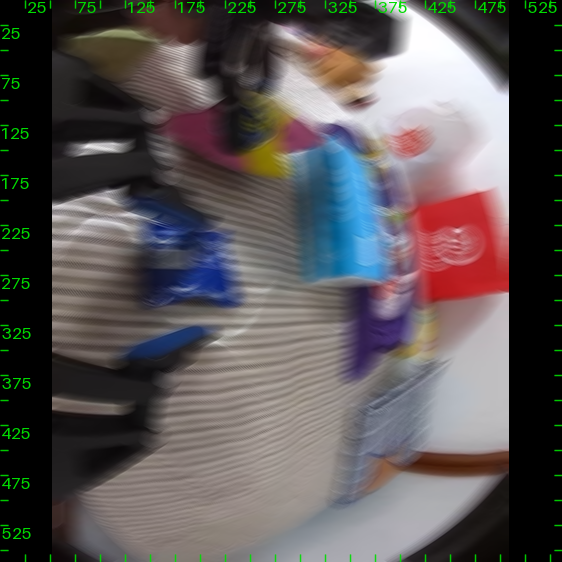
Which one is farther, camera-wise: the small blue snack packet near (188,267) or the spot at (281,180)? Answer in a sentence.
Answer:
My answer is the spot at (281,180).
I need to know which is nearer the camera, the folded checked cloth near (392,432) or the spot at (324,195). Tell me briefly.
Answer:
Should be the spot at (324,195).
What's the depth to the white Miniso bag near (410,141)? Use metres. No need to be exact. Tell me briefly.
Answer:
0.38 metres or so.
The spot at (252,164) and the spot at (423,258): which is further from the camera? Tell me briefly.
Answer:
Probably the spot at (423,258).
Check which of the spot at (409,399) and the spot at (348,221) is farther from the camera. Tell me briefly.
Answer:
Probably the spot at (409,399).
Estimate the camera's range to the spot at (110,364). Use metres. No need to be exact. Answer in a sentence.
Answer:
It's roughly 0.10 metres from the lens.
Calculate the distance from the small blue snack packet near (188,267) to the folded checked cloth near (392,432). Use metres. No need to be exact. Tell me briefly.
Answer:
About 0.45 metres apart.
